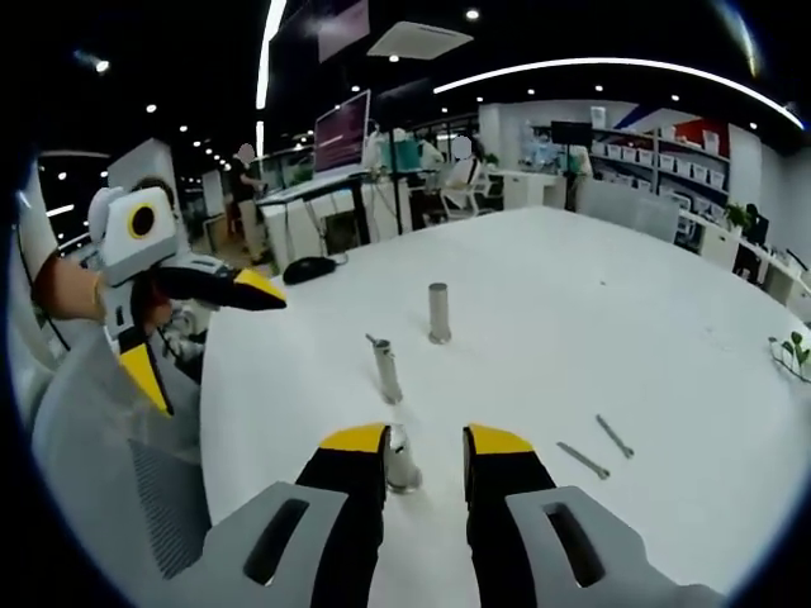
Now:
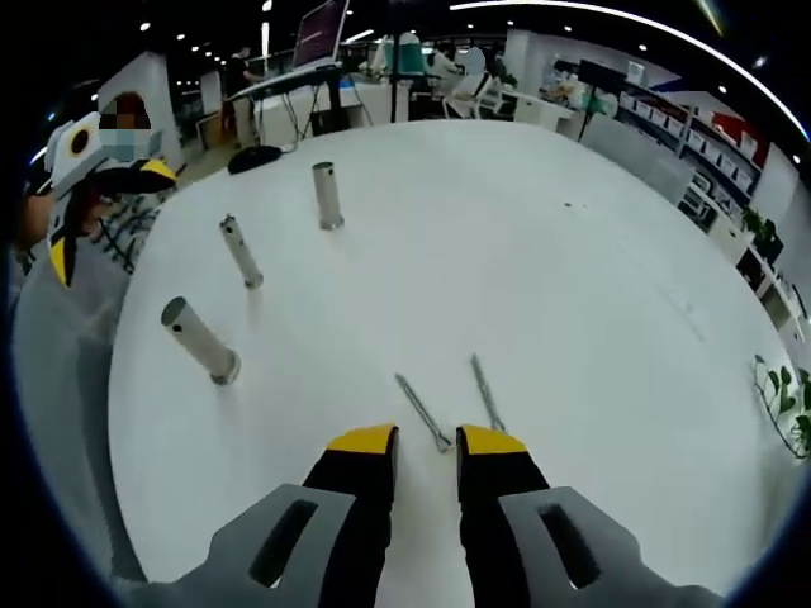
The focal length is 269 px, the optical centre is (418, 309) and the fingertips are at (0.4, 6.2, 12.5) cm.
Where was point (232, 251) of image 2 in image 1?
[382, 372]
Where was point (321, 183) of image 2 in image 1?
[436, 302]
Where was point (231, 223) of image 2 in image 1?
[387, 346]
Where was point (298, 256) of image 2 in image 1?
[425, 370]
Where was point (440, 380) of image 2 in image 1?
[586, 438]
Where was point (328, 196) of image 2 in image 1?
[442, 314]
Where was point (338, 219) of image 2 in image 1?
[447, 333]
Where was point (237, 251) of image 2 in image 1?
[388, 371]
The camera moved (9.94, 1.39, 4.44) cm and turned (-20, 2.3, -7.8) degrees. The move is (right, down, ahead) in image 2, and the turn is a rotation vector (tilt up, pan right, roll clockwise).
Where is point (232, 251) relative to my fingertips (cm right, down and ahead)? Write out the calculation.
Match in image 1: (382, 372)
Lens distortion: too large to triangulate
Depth ≈ 16.0 cm
Right of the camera ≈ -13.6 cm
Down from the camera ≈ -4.2 cm
From the fingertips = (right, down, depth) - fingertips = (-13.6, -4.2, 16.0) - (0.4, 6.2, 12.5) = (-14.0, -10.4, 3.5) cm
Would closing now pinch that exact spot? no
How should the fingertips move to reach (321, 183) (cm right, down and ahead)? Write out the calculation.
Match in image 1: (436, 302)
Lens distortion: too large to triangulate
Depth ≈ 20.4 cm
Right of the camera ≈ -8.4 cm
Down from the camera ≈ -10.9 cm
From the fingertips = (right, down, depth) - fingertips = (-8.4, -10.9, 20.4) - (0.4, 6.2, 12.5) = (-8.8, -17.1, 7.9) cm
Would closing now pinch that exact spot? no
